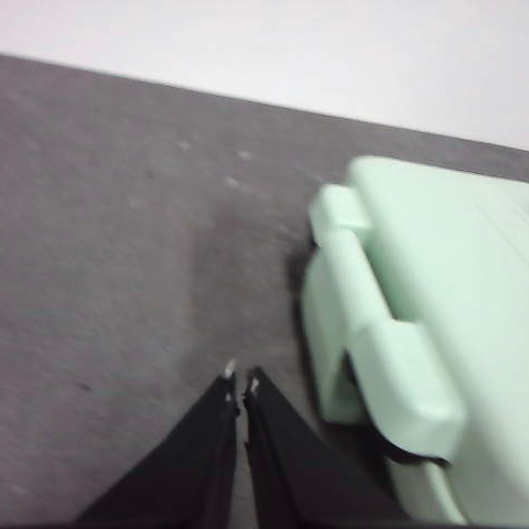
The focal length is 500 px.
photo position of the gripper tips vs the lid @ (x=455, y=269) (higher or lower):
lower
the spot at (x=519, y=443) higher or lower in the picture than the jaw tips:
lower
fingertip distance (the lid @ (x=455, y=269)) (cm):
15.3
